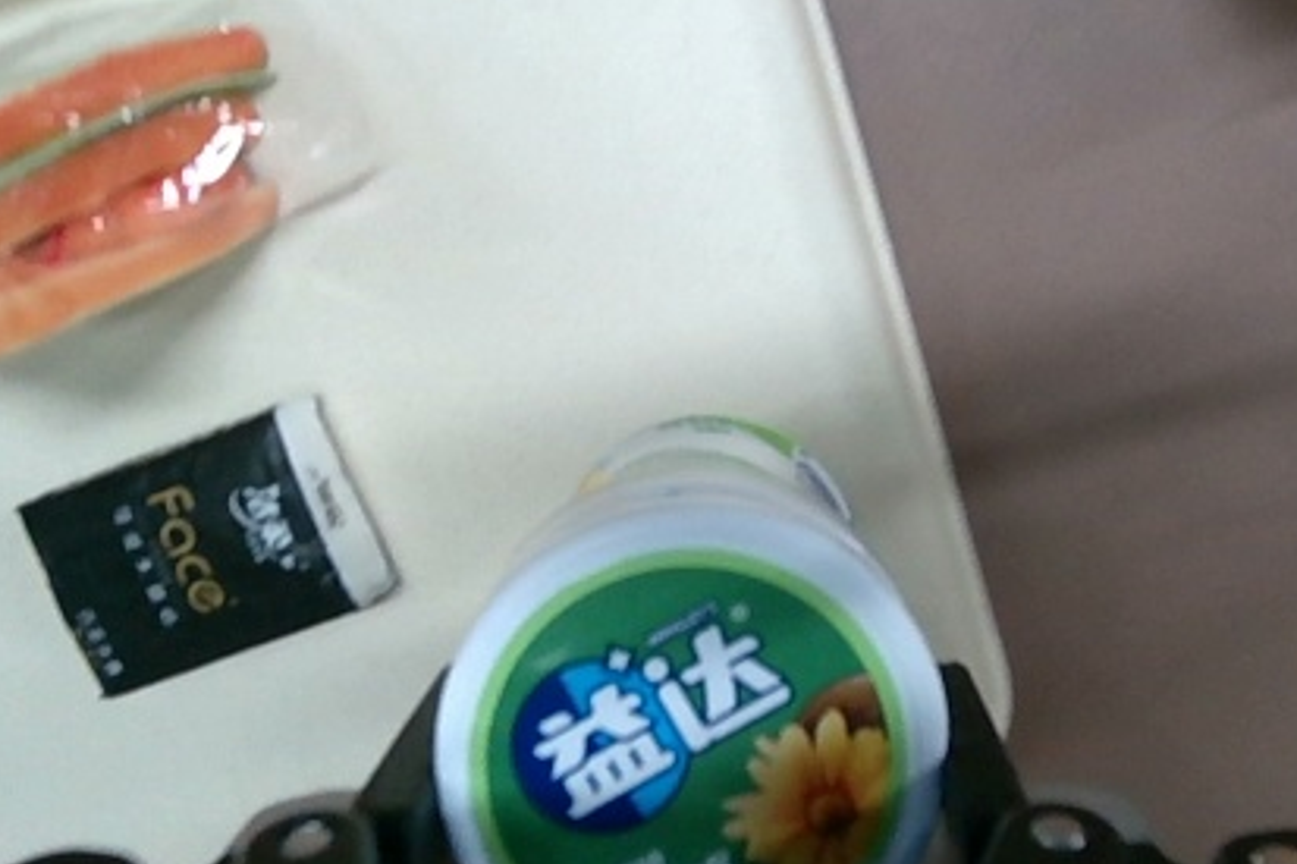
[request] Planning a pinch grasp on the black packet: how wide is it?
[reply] To grasp the black packet, the gripper must open about 53 mm.
